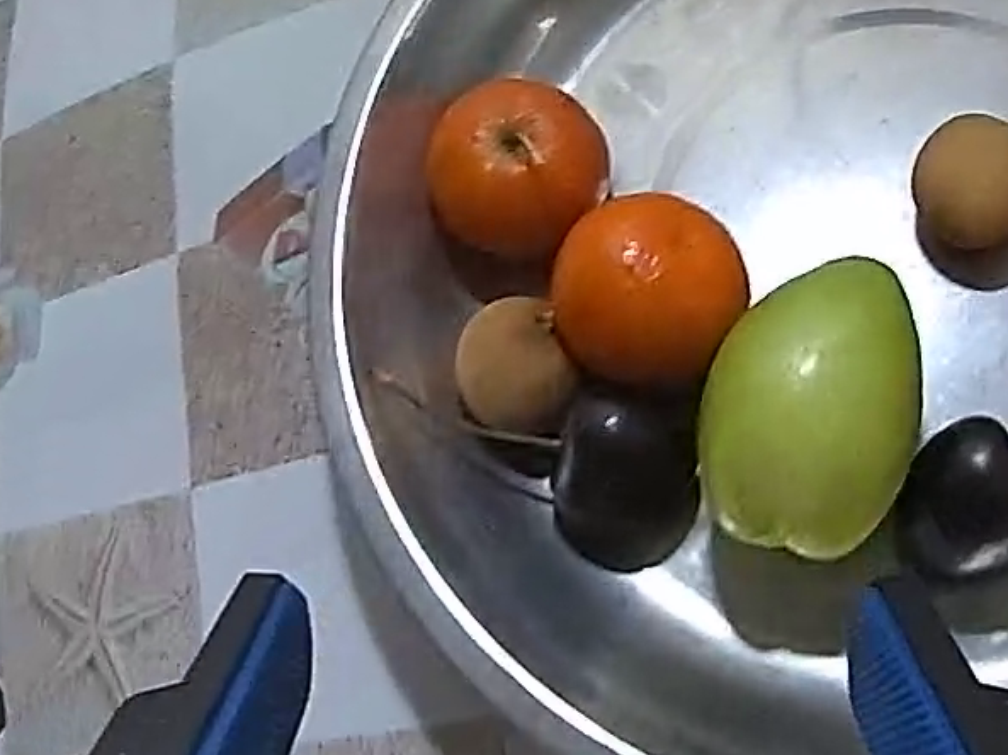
A tight bounding box around the small tan fruit @ (978, 174) must grow to also include the green fruit @ (816, 380). Which side edge has to be pushed outward, the left or right one?

Left.

Which direction, left or right, would you tug the green fruit @ (816, 380) to get it farther from the middle of the image?

Right.

Imagine arms parked at each side of the frame. Which arm, left or right, would need to stretch more to reach the small tan fruit @ (978, 174)?

Left.

